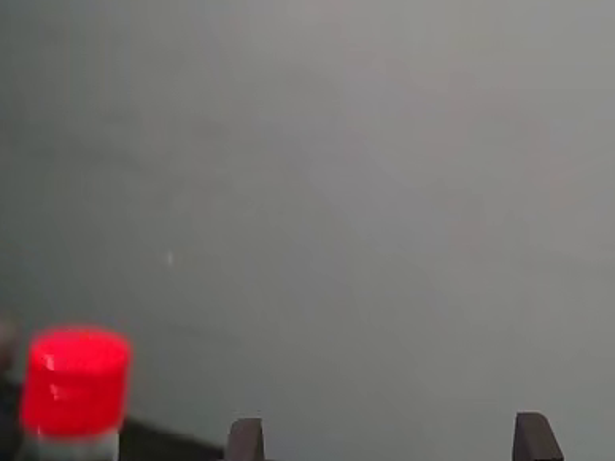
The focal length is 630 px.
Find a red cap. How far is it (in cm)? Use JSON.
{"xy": [77, 379], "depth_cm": 17.8}
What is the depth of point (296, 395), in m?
0.771
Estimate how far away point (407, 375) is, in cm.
74.0
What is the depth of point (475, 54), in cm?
68.2
